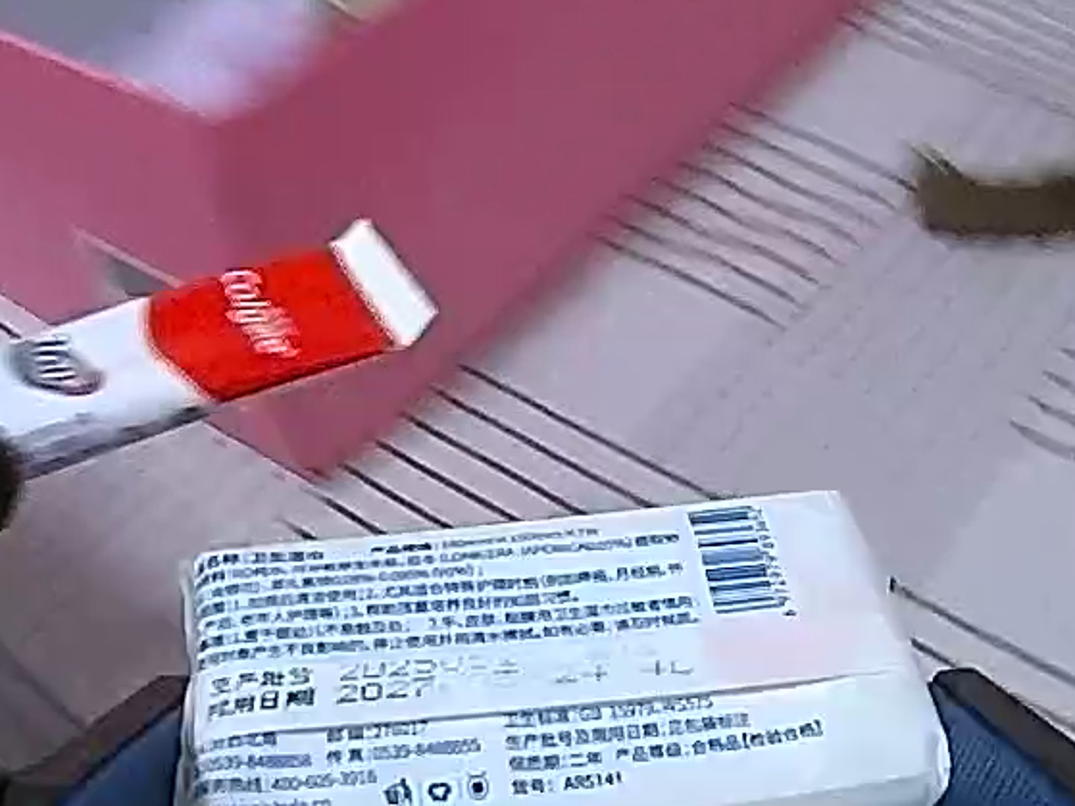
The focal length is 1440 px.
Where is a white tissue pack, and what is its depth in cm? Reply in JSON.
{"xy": [552, 718], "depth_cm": 12.9}
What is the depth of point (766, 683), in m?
0.132
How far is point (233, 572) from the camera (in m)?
0.143
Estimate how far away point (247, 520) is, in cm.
34.3
